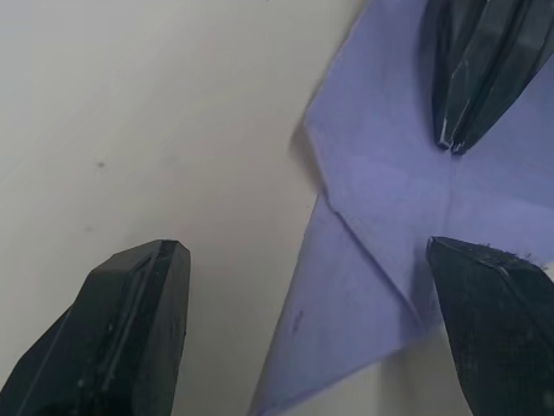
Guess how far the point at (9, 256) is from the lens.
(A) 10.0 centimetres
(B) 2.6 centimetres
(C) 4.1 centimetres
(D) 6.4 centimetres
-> (A) 10.0 centimetres
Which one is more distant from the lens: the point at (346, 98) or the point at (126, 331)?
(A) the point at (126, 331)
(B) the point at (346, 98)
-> (B) the point at (346, 98)
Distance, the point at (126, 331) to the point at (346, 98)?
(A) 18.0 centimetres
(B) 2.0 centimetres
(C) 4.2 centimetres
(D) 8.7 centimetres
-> (D) 8.7 centimetres
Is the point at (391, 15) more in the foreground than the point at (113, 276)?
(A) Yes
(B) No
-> (B) No
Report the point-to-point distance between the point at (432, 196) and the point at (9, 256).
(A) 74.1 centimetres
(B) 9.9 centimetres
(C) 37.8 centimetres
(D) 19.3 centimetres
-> (B) 9.9 centimetres
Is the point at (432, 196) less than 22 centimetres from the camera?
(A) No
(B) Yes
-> (B) Yes
